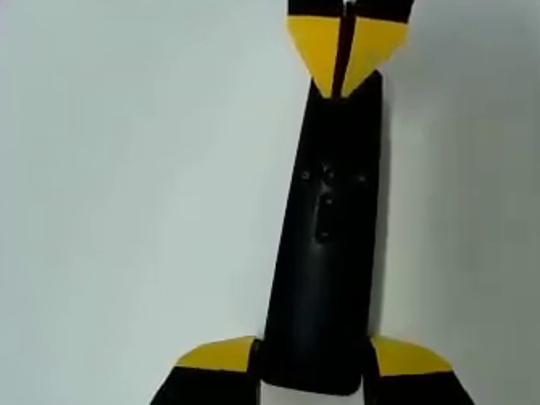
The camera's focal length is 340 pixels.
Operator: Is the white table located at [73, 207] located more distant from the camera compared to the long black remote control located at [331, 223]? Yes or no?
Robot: Yes.
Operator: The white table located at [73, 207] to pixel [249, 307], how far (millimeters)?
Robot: Approx. 120 millimeters.
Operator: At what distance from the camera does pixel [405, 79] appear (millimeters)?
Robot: Approx. 175 millimeters.
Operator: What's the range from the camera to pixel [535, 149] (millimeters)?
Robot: Approx. 144 millimeters.
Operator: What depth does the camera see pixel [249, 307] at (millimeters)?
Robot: Approx. 142 millimeters.
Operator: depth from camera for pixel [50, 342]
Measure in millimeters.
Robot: Approx. 148 millimeters.
